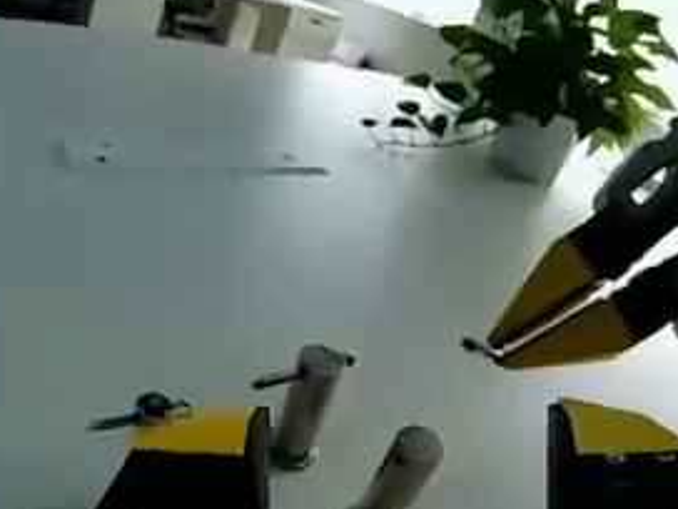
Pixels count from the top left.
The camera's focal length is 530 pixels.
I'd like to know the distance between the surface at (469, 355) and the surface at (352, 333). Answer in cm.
~8.7 centimetres
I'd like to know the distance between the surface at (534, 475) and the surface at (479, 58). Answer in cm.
~69.6 centimetres
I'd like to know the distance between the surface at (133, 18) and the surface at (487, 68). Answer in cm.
~238.8 centimetres
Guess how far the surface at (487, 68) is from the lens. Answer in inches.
~31.4 inches
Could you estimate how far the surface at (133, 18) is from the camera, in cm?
~250.5 centimetres
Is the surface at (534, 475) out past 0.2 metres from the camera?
Yes
